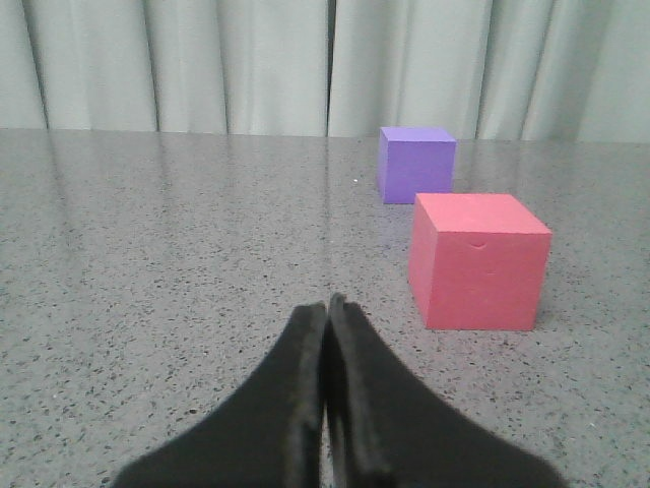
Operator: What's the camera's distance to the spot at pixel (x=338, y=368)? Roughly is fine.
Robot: 0.10m
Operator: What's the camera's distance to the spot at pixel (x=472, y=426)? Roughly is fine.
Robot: 0.07m
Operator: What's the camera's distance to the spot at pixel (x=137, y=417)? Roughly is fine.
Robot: 0.22m
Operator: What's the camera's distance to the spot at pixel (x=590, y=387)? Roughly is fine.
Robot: 0.24m
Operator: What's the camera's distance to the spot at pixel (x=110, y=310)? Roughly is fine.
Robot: 0.29m
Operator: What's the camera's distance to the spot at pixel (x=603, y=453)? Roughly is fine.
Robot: 0.20m
